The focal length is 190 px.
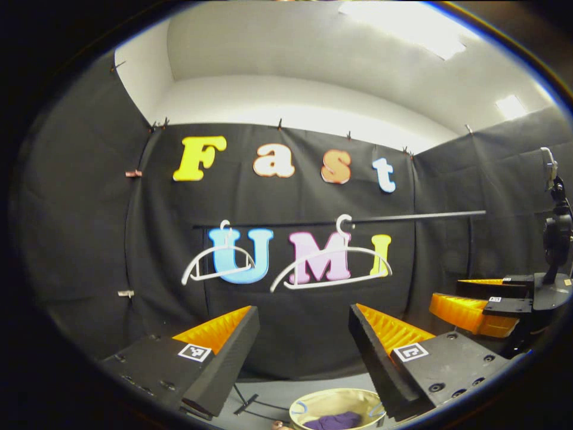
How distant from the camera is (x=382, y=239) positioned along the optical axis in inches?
40.37

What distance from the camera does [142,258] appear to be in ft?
2.618

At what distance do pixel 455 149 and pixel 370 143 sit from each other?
669mm

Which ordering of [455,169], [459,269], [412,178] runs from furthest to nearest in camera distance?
[412,178], [455,169], [459,269]

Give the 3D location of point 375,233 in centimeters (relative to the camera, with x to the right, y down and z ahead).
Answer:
(51.9, 12.5, 103.2)

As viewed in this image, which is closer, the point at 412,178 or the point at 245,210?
the point at 245,210

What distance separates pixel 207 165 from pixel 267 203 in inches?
17.39

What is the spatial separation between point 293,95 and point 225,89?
0.801 m

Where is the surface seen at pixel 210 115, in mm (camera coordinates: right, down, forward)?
(-769, -1099, 1534)

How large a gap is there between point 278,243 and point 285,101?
5.792 ft

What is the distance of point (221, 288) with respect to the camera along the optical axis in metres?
0.848

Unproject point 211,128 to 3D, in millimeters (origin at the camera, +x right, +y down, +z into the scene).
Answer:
(-514, -657, 1092)

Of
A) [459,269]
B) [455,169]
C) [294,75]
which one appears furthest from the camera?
[294,75]

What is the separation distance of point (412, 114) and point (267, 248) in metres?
2.971

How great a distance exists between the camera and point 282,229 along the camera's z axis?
0.974 m

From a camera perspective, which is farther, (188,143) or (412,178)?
(412,178)

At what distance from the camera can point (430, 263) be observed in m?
0.920

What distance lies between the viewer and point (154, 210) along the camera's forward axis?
0.884 meters

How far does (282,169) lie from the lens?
1093 mm

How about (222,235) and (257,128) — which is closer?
(222,235)

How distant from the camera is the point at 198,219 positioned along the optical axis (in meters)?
0.923

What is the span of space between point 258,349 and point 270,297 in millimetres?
368

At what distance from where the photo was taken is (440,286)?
2.521ft
